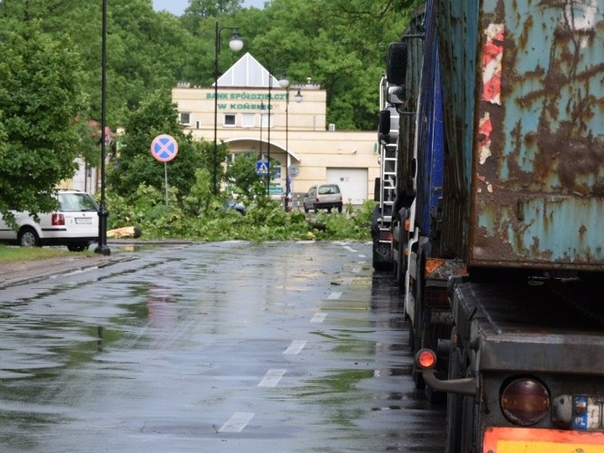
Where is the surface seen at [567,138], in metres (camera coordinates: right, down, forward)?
(0.97, -0.32, 5.83)

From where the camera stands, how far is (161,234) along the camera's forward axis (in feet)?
157

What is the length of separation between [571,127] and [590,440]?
3.77ft

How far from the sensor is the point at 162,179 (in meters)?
69.8

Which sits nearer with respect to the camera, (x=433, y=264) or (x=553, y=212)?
(x=553, y=212)

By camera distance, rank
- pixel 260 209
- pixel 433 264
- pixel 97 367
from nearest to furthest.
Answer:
pixel 433 264
pixel 97 367
pixel 260 209

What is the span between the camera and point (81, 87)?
34389 millimetres

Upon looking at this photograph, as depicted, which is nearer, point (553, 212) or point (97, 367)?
point (553, 212)

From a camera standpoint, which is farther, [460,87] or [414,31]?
[414,31]

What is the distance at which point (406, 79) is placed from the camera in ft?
57.4

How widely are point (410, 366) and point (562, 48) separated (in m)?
8.43

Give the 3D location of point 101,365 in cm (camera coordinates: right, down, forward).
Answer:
(-173, 120, 1374)

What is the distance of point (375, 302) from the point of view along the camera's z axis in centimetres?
2204

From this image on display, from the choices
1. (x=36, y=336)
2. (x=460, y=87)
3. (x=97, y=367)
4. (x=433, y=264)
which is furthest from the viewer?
(x=36, y=336)

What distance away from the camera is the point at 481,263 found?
5.86 metres

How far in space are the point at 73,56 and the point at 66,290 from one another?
1185 centimetres

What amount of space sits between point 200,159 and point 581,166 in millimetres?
65672

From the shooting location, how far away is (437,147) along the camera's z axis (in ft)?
38.9

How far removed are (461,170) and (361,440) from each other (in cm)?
334

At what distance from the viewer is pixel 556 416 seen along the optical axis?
230 inches

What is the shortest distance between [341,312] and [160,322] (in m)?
2.85

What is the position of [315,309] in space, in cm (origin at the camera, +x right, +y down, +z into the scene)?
(18, 107, 2057)

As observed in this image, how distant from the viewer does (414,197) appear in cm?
1518
